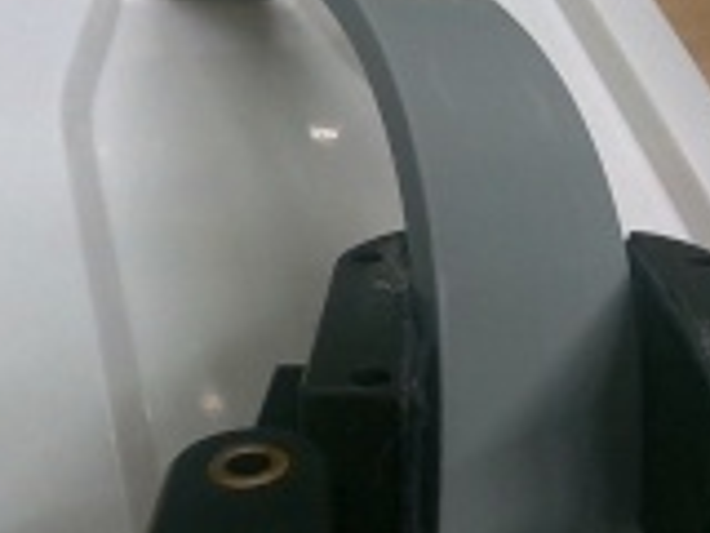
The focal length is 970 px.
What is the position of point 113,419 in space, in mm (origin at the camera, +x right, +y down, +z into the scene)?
(-28, 18, 114)

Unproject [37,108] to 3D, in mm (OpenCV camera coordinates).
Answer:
(-47, -23, 147)

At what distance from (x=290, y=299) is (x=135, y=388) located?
26 millimetres

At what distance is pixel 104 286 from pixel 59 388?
0.057 ft

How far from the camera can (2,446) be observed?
0.107m

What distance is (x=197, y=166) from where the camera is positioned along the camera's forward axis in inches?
5.82

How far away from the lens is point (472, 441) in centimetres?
7.8

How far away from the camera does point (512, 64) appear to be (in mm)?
98

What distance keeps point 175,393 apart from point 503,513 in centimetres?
5.3

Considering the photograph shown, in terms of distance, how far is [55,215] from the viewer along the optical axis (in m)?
0.133

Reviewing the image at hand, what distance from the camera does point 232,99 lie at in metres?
0.160

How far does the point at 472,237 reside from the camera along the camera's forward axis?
0.084 m

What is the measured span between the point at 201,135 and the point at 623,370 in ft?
0.287

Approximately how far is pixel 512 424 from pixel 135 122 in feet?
0.303

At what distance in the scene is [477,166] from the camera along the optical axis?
0.088 metres

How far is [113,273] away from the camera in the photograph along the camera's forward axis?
0.129m

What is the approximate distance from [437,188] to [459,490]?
1.02 inches

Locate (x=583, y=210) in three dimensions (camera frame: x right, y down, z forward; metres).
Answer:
(0.022, -0.005, 0.090)
